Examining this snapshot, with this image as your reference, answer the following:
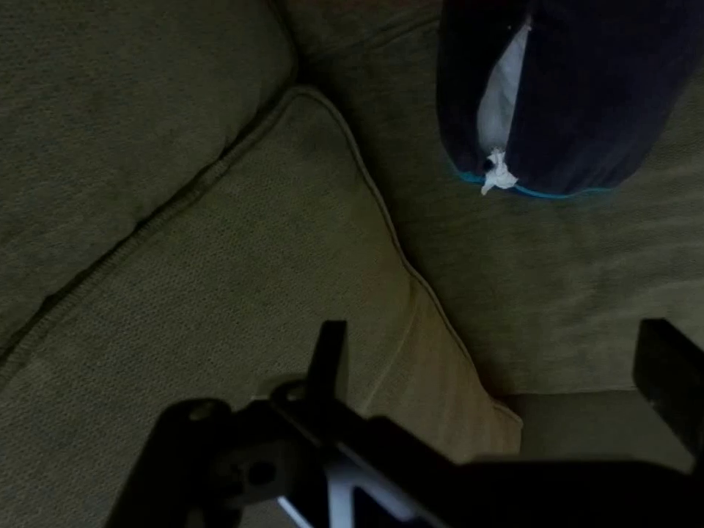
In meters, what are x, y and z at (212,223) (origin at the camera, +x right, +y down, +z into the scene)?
(-0.097, -0.028, 0.385)

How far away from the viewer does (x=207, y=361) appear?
1.247 feet

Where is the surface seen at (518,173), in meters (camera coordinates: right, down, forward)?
(0.115, -0.063, 0.364)

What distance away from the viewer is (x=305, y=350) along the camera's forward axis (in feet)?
1.419

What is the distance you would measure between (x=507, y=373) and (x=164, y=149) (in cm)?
54.3

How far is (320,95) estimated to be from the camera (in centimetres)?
46.4

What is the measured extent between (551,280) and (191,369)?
408mm

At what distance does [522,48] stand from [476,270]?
1.083 ft

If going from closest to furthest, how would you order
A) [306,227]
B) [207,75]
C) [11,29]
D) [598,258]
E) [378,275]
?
[11,29] → [207,75] → [306,227] → [378,275] → [598,258]

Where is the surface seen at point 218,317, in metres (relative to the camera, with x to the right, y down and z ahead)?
(-0.093, 0.038, 0.385)

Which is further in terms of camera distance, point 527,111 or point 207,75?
point 207,75

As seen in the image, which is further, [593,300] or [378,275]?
[593,300]

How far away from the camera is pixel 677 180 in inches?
19.37

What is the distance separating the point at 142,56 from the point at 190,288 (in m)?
0.148

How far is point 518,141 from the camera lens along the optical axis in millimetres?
346

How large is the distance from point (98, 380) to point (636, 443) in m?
0.627

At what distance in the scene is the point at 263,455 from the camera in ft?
0.374

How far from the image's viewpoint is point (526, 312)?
2.095 ft

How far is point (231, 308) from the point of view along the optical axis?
39.1 cm

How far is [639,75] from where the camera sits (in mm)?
305

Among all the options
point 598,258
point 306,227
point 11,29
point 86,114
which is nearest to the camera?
point 11,29

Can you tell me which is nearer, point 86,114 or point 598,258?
point 86,114

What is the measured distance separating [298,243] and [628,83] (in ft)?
0.845
